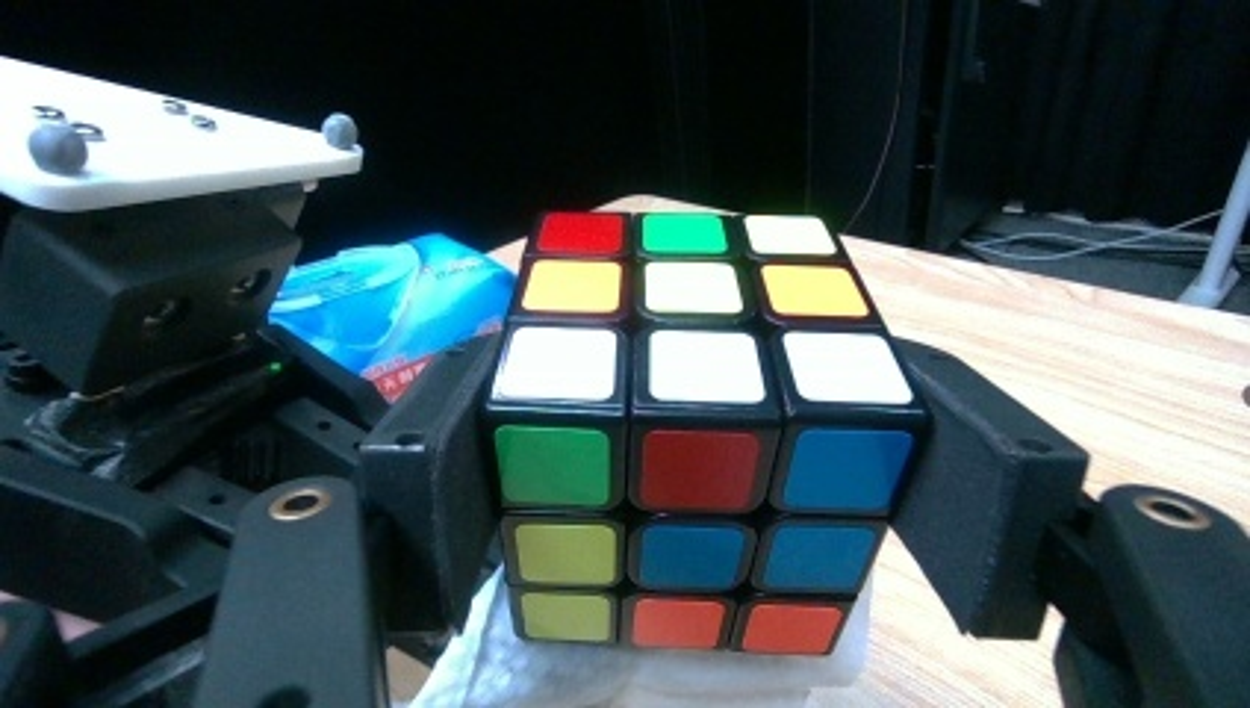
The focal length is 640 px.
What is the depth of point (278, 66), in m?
0.799
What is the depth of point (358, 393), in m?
0.150
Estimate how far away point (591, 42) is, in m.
1.136
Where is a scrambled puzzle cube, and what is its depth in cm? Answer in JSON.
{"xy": [706, 414], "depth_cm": 6.9}
